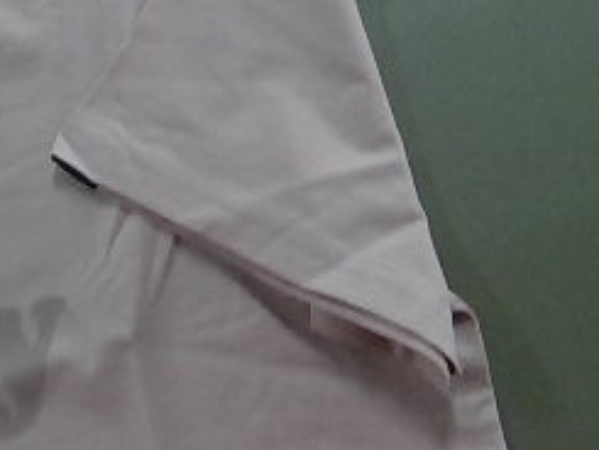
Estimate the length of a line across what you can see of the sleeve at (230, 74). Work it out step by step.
Physical size ≈ 11.6 cm
Edge pixels: (64, 123), (364, 36)
Apparent size = √((364 - 64)² + (123 - 36)²) = 312 px
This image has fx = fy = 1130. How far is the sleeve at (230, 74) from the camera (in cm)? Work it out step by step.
Distance = focal length · physical size / apparent size = 1130 · 11.6 / 312 = 42.0 cm
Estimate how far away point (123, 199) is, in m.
0.411
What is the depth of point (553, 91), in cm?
41.1
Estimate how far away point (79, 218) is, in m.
0.411
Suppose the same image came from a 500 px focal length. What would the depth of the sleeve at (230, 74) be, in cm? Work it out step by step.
Distance = focal length · physical size / apparent size = 500 · 11.6 / 312 = 18.6 cm
